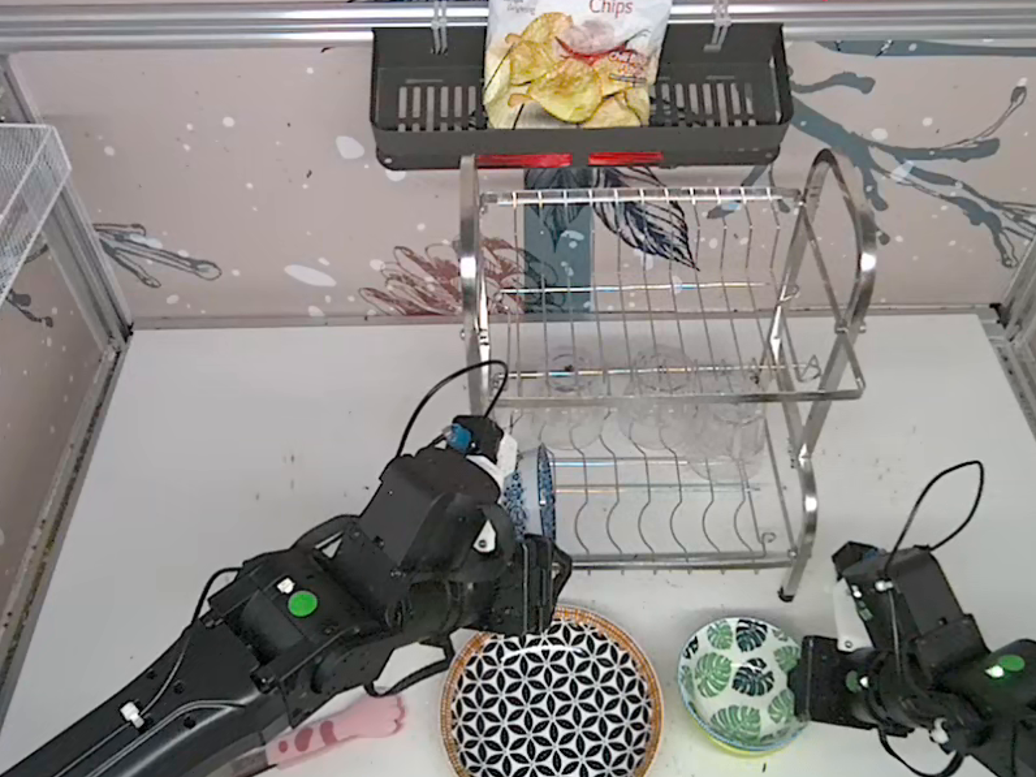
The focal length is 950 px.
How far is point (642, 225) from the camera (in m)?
1.188
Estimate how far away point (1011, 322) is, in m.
1.265
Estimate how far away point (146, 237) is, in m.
1.185
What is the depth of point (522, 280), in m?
1.239
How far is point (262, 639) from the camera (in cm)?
50.0
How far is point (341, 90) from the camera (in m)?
1.029
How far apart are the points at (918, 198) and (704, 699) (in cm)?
67.3
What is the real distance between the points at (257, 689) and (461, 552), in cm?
14.1
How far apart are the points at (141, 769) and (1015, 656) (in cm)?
52.8
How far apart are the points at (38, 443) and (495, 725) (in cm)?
68.8
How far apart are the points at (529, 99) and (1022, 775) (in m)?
0.671
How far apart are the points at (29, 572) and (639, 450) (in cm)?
69.6
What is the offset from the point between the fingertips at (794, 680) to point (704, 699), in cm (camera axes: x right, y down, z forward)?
-8.0, 2.0, 0.7
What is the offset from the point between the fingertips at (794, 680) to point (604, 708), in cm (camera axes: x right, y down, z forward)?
-17.0, 3.3, 2.0
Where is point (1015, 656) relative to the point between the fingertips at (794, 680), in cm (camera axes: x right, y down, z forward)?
7.3, -8.7, -24.2
